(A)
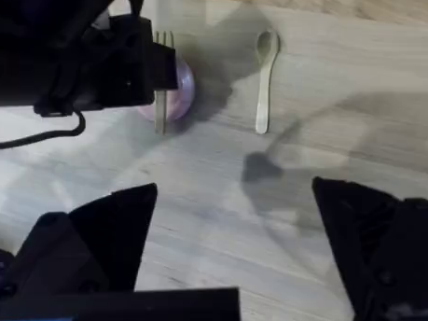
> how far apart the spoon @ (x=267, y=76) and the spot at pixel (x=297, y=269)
Roughly 21.8 centimeters
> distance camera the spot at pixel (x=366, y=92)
Roughly 33.8 centimeters
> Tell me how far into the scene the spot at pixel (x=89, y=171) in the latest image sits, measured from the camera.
Roughly 44.9 centimeters
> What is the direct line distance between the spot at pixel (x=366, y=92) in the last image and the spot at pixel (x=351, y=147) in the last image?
Roughly 5.8 centimeters
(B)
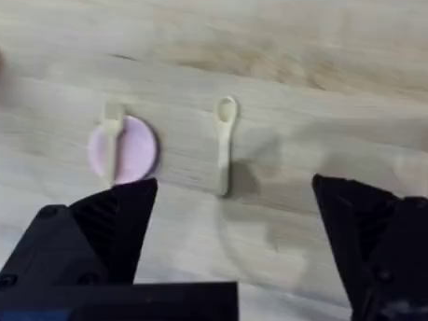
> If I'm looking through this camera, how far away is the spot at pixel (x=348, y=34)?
Roughly 35.5 centimeters
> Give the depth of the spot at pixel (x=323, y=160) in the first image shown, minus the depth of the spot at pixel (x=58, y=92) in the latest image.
-6.5 centimeters
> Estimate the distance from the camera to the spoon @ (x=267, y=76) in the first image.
Roughly 36.2 centimeters
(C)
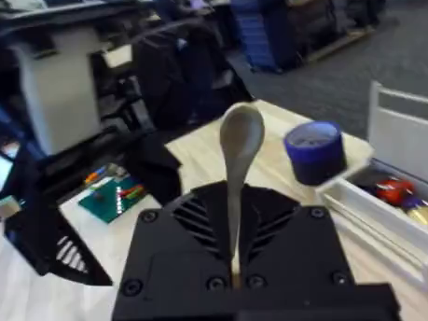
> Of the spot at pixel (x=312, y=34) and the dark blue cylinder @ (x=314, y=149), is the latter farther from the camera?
No
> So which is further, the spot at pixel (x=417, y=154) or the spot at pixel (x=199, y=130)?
The spot at pixel (x=199, y=130)
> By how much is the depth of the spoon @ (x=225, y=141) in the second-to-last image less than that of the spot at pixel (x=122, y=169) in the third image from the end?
5.7 centimeters
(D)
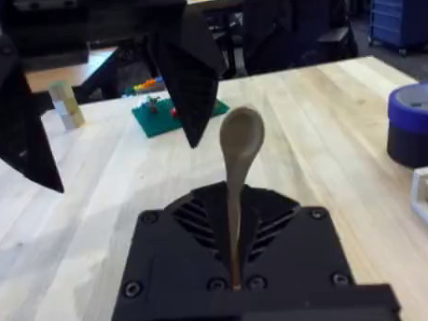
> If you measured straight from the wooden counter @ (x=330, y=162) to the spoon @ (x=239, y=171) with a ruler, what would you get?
Roughly 27.5 centimeters
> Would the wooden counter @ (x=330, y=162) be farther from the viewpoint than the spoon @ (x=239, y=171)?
Yes
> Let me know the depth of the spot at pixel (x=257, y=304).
Roughly 9.6 centimeters
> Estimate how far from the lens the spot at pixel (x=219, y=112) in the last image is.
Roughly 63.0 centimeters
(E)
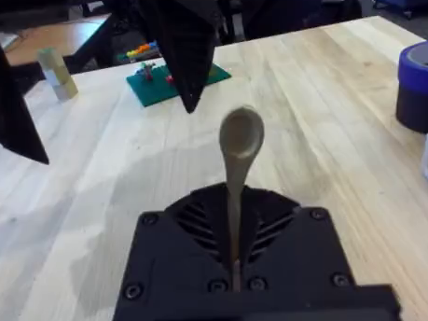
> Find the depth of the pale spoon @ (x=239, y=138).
Roughly 19.7 centimeters
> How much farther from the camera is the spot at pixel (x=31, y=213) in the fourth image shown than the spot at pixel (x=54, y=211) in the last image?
7.2 centimeters
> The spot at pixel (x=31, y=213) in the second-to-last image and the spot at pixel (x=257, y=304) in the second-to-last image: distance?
Roughly 43.7 centimeters
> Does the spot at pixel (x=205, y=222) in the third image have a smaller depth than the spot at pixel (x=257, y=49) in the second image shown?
Yes
